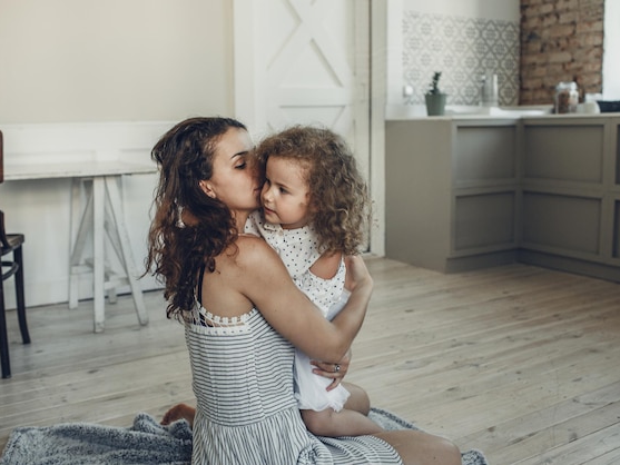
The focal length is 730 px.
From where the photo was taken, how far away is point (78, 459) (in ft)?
6.44

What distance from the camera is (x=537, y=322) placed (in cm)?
338

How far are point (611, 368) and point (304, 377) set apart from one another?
65.0 inches

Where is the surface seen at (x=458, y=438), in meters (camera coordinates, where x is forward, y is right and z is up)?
(2.17, 0.44, -0.62)

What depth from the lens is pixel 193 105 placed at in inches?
163

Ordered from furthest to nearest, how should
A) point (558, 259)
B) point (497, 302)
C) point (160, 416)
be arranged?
point (558, 259) > point (497, 302) > point (160, 416)

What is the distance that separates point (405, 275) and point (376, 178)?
803 millimetres

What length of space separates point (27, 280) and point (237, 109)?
149 cm

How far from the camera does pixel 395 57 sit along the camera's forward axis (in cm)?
483

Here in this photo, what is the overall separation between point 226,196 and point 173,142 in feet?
0.50

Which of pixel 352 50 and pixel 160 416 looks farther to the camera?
pixel 352 50

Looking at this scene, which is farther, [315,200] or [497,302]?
[497,302]

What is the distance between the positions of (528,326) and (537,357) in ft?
1.44

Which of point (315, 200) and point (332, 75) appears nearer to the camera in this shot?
point (315, 200)

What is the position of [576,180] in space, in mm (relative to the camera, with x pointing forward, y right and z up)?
(4331, 1584, 308)

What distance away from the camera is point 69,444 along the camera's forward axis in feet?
6.86

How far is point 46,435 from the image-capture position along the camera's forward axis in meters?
2.16

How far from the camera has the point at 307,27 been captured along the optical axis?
4594mm

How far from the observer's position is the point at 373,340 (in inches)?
124

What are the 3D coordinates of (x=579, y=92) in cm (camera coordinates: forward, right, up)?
(503, 186, 97)

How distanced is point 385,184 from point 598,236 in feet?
4.59

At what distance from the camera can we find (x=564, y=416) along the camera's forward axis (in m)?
2.31

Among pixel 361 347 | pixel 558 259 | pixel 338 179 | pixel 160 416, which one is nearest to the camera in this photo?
pixel 338 179
